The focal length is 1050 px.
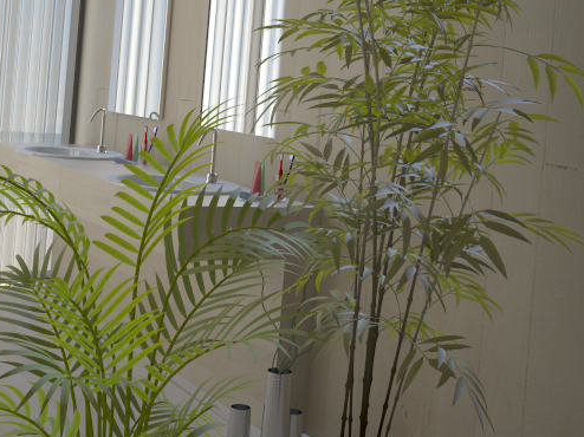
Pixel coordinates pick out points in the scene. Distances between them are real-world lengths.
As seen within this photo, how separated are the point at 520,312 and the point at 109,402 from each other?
168 centimetres

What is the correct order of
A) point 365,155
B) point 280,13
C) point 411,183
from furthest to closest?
point 280,13, point 365,155, point 411,183

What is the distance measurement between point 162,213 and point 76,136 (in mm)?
3907

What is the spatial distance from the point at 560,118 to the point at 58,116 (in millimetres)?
3597

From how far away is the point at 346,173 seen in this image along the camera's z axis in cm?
231

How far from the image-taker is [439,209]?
121 inches

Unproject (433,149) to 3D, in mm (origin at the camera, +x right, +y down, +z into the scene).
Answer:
(278, -137, 2071)

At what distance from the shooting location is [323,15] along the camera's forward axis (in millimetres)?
2460

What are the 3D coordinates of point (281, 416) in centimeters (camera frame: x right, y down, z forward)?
(-3, 61, 335)

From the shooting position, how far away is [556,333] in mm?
2698

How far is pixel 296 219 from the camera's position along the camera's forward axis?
140 inches

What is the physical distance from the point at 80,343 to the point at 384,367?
1.50 m

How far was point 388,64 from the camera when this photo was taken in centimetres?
224

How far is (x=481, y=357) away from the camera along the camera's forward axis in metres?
2.93

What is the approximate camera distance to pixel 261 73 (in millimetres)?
3991

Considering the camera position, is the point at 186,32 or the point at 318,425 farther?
the point at 186,32

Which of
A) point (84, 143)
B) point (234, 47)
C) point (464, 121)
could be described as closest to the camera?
point (464, 121)

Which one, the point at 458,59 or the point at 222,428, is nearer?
the point at 458,59

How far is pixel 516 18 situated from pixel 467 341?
2.96 feet

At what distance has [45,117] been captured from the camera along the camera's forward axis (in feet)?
18.5

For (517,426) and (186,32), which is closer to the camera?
(517,426)

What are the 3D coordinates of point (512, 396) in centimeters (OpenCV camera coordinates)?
(57, 46, 284)

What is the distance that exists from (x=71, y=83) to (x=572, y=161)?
11.8 ft
